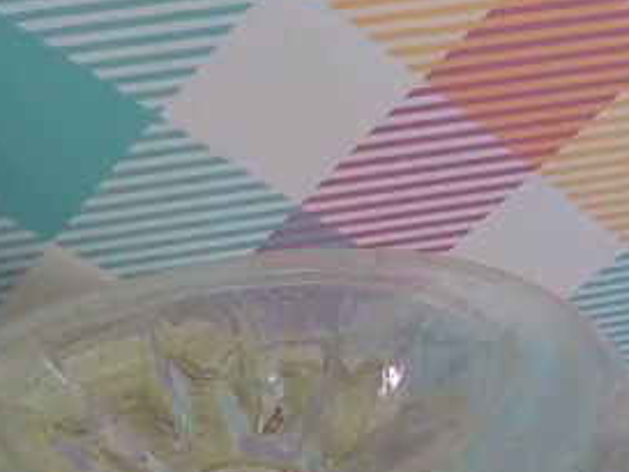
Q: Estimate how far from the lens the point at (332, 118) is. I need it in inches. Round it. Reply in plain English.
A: Around 17 inches.
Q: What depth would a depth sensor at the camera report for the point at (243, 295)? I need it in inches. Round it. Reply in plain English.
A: Roughly 5 inches.
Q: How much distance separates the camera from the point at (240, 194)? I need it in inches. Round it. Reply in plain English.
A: The point at (240, 194) sits about 18 inches away.
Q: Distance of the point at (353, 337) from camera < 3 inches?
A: Nope
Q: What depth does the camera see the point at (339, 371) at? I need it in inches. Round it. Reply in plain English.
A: About 5 inches.
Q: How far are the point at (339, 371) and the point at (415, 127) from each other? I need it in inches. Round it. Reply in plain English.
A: About 13 inches.
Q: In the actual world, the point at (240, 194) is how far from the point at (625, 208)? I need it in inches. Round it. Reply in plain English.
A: Around 8 inches, point to point.
